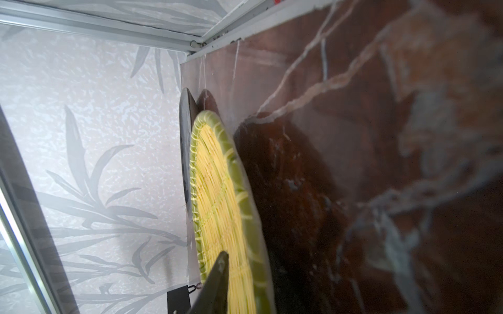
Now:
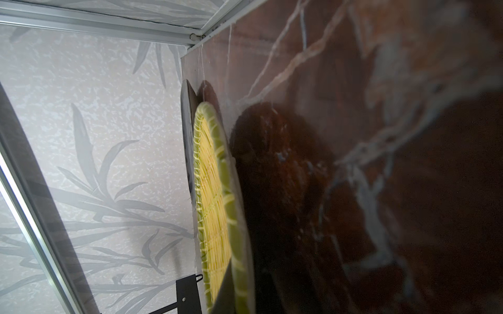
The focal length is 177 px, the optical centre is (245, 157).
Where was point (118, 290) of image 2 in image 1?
[105, 301]
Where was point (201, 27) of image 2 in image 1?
[202, 35]
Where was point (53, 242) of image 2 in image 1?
[37, 249]
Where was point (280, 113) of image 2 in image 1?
[293, 140]
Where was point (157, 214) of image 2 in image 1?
[150, 221]
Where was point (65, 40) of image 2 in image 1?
[61, 41]
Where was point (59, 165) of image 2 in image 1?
[48, 169]
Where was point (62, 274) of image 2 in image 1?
[45, 283]
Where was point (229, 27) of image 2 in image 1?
[237, 42]
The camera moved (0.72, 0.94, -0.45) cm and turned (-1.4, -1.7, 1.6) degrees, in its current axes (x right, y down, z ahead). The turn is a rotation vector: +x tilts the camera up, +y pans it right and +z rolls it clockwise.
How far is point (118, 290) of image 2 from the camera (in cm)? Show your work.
Same point in image 1: (105, 301)
Lens distortion: small, but non-square pixels can throw off triangulation
Depth ≈ 64.3 cm
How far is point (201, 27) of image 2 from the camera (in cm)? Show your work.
Same point in image 1: (202, 35)
Lens distortion: small, but non-square pixels can throw off triangulation
Depth ≈ 39.4 cm
